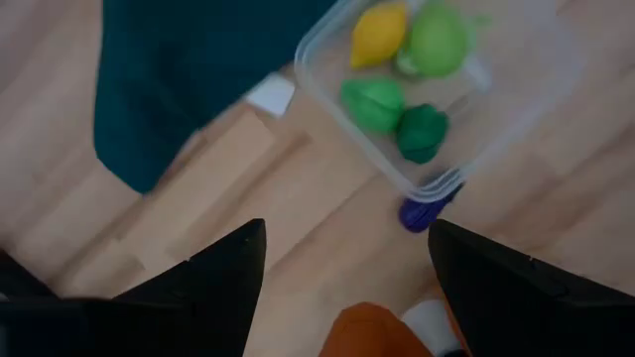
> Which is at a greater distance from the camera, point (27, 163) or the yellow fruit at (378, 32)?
Point (27, 163) is further.
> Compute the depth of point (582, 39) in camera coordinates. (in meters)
About 0.306 meters.
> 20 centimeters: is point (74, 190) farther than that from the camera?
Yes.
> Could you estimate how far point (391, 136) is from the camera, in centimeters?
It's 32.2 centimeters away.
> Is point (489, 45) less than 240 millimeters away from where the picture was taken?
No.
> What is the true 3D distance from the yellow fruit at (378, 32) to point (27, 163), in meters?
0.379 meters or so.
